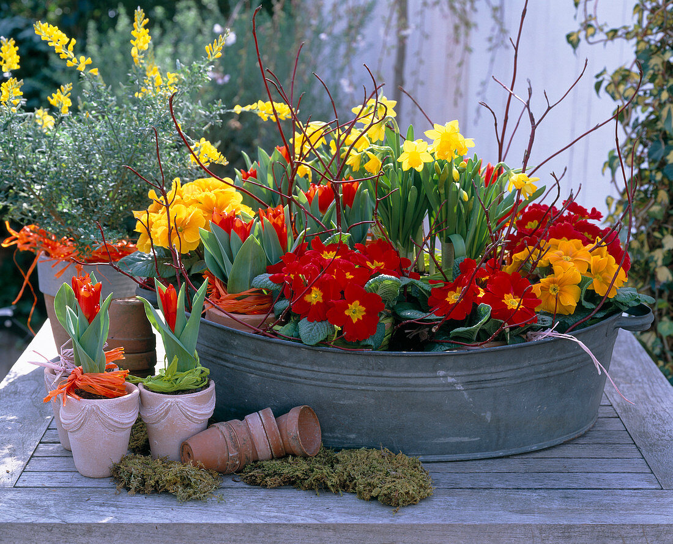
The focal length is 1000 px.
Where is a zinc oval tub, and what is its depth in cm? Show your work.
Pixel: (422, 390)
Opposite edges: (216, 387), (600, 393)
Apparent size = √((600 - 216)² + (393 - 387)²) = 384 px
Real size ≈ 49.5 cm
Distance from the camera = focal length × real size / apparent size = 1000 × 49.5 / 384 = 128.9 cm
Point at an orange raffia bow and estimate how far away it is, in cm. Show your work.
Pixel: (95, 380)
Opposite edges: (44, 397), (127, 370)
Apparent size = √((127 - 44)² + (397 - 370)²) = 87 px
Real size ≈ 10.5 cm
Distance from the camera = focal length × real size / apparent size = 1000 × 10.5 / 87 = 120.7 cm
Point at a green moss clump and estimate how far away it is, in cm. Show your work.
Pixel: (349, 475)
Opposite edges: (243, 469), (431, 481)
Apparent size = √((431 - 243)² + (481 - 469)²) = 188 px
Real size ≈ 23.2 cm
Distance from the camera = focal length × real size / apparent size = 1000 × 23.2 / 188 = 123.4 cm
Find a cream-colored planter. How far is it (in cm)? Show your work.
Pixel: (100, 430)
Opposite edges: (79, 472), (126, 383)
Apparent size = √((126 - 79)² + (472 - 383)²) = 101 px
Real size ≈ 12.3 cm
Distance from the camera = focal length × real size / apparent size = 1000 × 12.3 / 101 = 121.8 cm
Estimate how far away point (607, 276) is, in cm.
134.3
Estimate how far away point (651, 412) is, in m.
1.476
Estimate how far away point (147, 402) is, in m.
1.242
